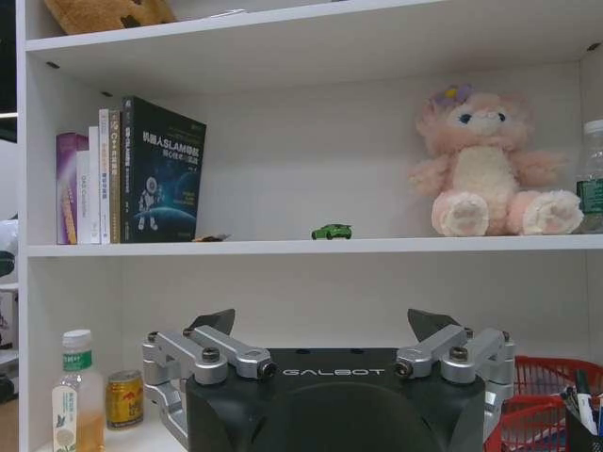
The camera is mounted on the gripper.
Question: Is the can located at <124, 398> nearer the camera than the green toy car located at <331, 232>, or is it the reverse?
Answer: green toy car

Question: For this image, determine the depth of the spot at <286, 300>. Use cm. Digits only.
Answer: 78.1

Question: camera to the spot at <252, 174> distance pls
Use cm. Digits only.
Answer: 79.2

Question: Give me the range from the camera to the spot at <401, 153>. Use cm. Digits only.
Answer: 73.6

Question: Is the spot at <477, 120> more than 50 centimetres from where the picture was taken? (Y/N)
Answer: Y.

